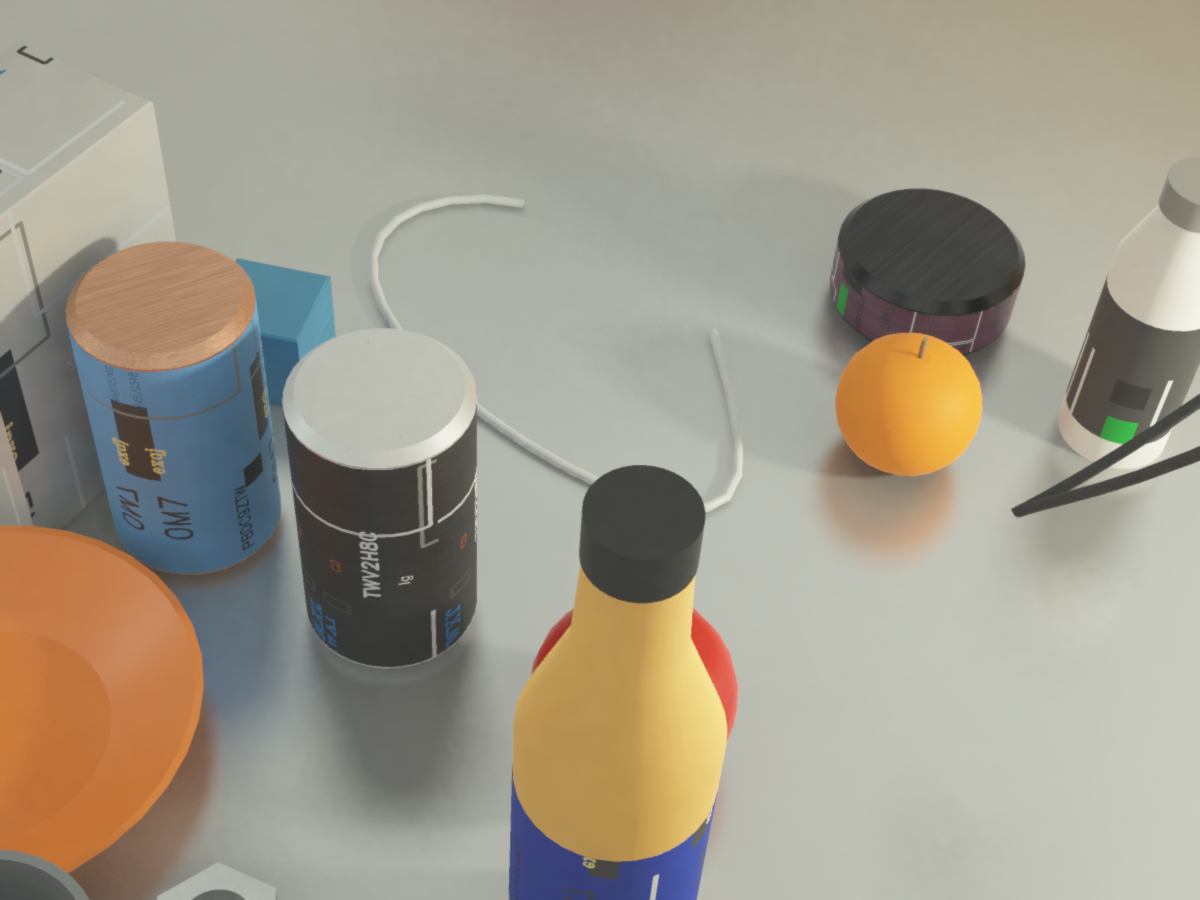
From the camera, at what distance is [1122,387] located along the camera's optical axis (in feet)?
2.387

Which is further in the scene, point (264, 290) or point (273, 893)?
point (264, 290)

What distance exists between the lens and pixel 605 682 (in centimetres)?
45.6

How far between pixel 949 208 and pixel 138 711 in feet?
1.396

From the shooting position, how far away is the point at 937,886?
62.2 cm

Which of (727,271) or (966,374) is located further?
(727,271)

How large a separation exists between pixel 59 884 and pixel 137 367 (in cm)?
18.9

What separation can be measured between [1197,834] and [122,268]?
1.438 ft

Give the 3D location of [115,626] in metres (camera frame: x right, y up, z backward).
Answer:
(-0.182, -0.066, -0.664)

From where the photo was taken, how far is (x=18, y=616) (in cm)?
67.0

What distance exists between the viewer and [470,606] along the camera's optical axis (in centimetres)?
67.4

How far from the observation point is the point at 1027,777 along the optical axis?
25.73 inches

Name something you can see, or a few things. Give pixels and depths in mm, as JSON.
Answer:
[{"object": "bottle", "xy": [621, 711], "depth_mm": 460}]

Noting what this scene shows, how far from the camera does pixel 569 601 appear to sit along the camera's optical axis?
2.287 feet

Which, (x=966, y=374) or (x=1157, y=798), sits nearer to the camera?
(x=1157, y=798)

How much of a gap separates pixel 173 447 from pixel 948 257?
1.173ft

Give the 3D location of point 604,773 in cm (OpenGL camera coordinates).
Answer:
(0.1, -8.6, -47.0)

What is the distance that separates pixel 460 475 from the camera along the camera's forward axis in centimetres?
60.8
